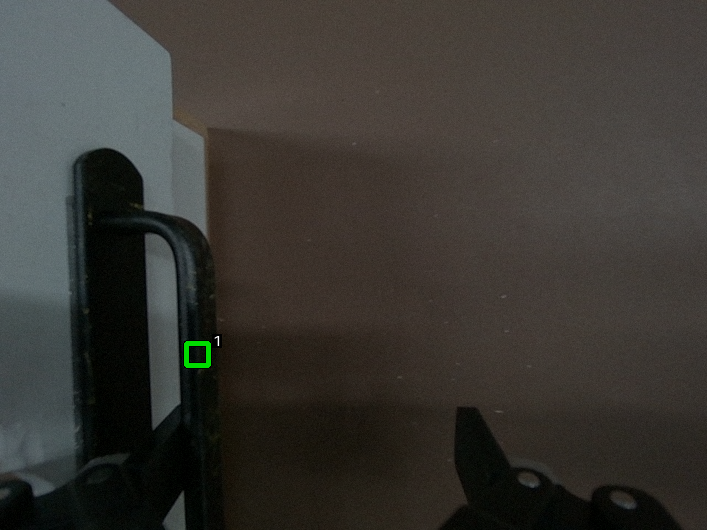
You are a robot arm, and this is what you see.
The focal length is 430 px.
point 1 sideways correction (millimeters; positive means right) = -37
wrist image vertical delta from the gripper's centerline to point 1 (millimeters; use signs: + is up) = +40
